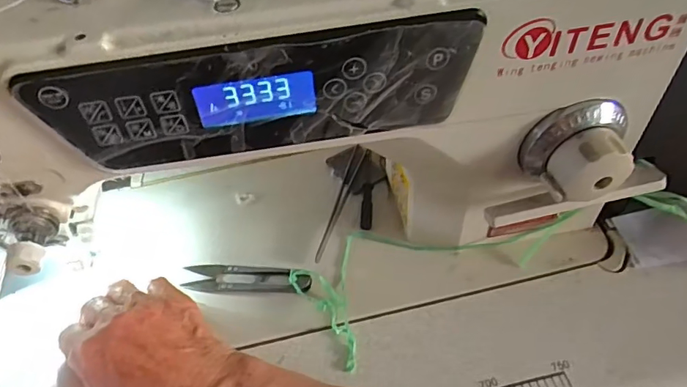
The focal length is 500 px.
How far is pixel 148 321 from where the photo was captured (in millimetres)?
299

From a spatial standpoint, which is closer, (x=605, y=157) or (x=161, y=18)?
(x=161, y=18)

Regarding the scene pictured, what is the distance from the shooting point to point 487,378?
12.46 inches

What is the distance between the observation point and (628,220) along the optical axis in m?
0.377

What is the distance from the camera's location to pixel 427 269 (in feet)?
1.222

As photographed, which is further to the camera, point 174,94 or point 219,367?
point 219,367

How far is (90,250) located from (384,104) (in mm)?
278

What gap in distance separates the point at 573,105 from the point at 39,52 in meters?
0.268

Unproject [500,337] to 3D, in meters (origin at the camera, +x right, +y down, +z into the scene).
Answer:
(0.105, 0.096, 0.334)

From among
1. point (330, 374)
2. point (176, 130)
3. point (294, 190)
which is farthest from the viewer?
point (294, 190)

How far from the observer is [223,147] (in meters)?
0.257

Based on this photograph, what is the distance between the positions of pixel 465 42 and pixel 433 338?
0.199 meters

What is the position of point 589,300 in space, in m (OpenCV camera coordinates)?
(0.168, 0.073, 0.342)

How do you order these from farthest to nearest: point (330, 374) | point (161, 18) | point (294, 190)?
point (294, 190), point (330, 374), point (161, 18)

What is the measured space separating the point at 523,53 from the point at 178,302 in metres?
0.247

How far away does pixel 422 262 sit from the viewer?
0.375 m

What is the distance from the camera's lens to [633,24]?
0.250 metres

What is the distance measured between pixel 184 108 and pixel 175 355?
0.473ft

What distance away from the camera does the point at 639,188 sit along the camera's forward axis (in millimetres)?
310

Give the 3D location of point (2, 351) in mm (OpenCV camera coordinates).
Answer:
(-240, 111, 353)

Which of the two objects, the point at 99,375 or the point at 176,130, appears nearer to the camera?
the point at 176,130

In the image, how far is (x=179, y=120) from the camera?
0.241 m

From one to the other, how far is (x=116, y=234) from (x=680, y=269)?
1.380 ft
